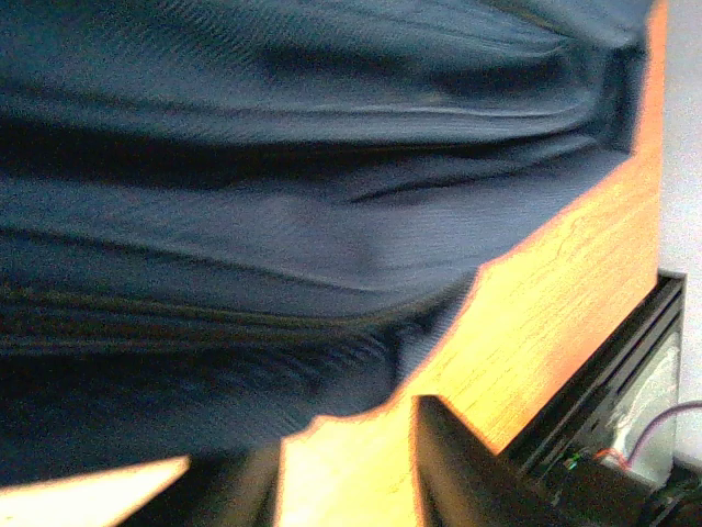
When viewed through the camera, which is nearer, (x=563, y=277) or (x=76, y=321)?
(x=76, y=321)

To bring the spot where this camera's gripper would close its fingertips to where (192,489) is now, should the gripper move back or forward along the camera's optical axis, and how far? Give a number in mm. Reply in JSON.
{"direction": "back", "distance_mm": 38}

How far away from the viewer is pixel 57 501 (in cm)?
12.8

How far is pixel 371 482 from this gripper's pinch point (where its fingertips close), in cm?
14.3

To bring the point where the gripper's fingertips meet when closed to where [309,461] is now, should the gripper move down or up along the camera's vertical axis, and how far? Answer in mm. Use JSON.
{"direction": "down", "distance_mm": 52}

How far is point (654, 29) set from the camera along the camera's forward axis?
0.355 metres

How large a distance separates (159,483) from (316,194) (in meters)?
0.114

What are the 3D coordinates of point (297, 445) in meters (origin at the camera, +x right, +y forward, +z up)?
(-0.021, 0.183, -0.077)

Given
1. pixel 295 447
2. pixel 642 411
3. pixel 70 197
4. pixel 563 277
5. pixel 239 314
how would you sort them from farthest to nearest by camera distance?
pixel 642 411 > pixel 563 277 > pixel 295 447 > pixel 239 314 > pixel 70 197

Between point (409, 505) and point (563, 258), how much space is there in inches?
7.82

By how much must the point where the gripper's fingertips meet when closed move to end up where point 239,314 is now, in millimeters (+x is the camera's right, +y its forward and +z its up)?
(-27, 10, 22)

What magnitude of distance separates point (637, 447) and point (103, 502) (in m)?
0.549

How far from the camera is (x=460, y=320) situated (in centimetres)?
24.3

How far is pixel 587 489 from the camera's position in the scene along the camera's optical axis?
0.307 m

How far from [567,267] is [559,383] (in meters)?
0.094

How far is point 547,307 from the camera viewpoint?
30.6 cm

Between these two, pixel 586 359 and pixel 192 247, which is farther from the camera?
pixel 586 359

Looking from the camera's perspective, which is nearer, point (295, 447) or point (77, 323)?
point (77, 323)

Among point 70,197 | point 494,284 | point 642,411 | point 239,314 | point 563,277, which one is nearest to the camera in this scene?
point 70,197

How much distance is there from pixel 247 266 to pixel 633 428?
1.703 feet

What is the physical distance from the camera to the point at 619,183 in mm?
354

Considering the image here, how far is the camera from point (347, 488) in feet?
0.674

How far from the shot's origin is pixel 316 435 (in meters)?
0.189

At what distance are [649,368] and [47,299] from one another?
1.852 ft

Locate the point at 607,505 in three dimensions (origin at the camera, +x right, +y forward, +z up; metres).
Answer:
(0.180, 0.293, -0.166)

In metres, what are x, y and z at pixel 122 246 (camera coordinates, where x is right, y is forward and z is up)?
(-0.047, 0.089, 0.004)

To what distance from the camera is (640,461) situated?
0.496m
